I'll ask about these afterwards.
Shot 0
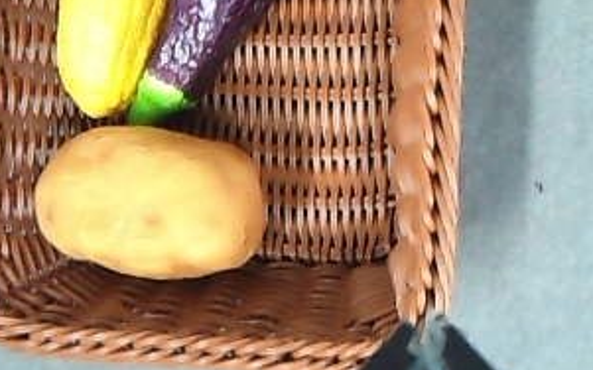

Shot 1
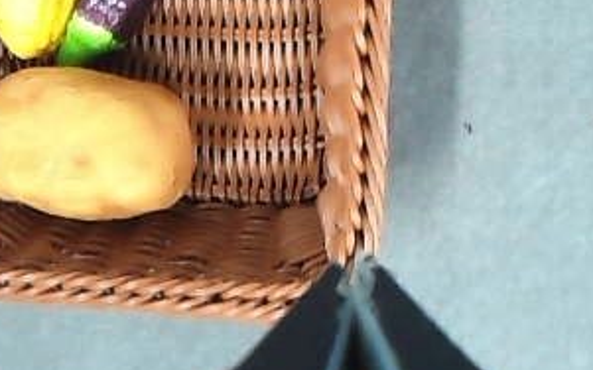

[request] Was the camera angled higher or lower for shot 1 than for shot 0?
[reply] lower
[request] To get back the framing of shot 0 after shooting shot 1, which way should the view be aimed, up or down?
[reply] up
